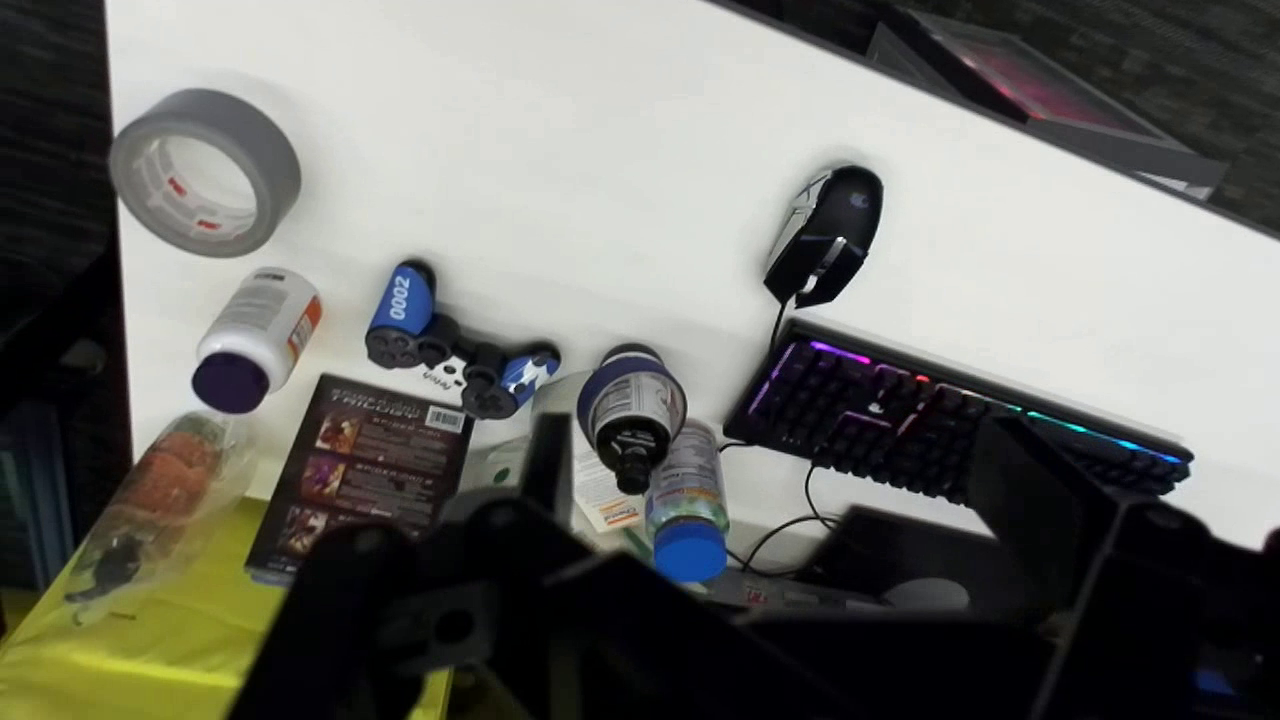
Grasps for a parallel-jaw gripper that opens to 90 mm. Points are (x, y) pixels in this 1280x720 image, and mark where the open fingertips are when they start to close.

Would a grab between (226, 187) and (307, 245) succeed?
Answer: Yes

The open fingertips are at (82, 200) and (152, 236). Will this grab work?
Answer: No

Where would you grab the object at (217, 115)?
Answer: [[124, 103], [183, 151]]

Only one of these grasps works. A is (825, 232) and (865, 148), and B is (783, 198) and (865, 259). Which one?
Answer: B

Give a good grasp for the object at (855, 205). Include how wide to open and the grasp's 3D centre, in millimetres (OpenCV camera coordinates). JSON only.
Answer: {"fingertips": [[788, 182], [892, 210]], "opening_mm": 83, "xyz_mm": [144, -118, 529]}

